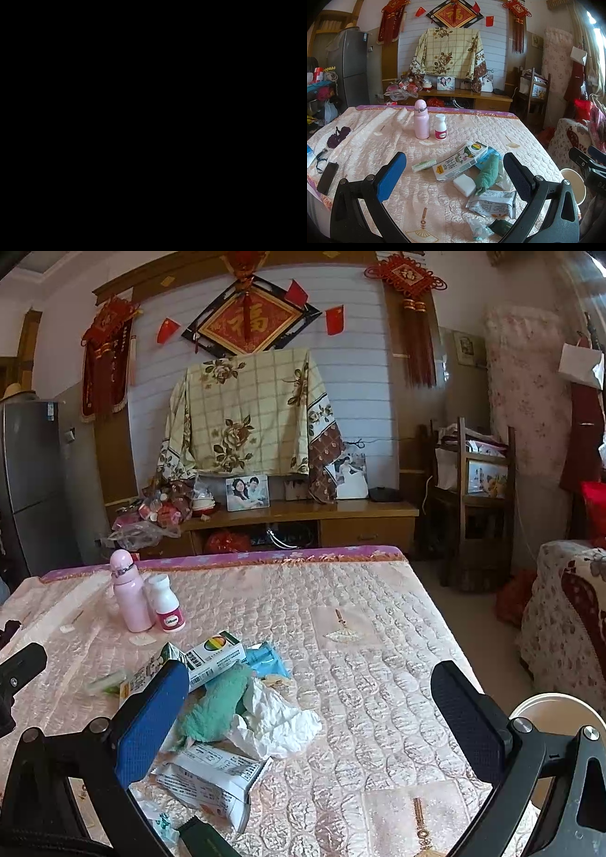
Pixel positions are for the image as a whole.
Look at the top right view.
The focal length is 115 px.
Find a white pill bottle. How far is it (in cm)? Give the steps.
Location: (440, 127)
Endpoints: (440, 113), (440, 139)
Span in pixels = 139 − 113 = 26 px
Real span ≈ 11.1 cm
Depth = focal length × real span ÷ span in pixels = 115 × 11.1 ÷ 26 = 49.1 cm
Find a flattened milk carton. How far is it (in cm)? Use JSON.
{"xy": [460, 160], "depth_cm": 29.6}
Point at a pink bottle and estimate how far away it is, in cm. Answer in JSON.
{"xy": [421, 119], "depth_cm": 45.0}
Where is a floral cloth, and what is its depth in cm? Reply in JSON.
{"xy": [451, 54], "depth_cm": 141.0}
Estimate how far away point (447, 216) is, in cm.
20.7
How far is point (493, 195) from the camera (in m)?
0.24
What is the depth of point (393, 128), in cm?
54.2
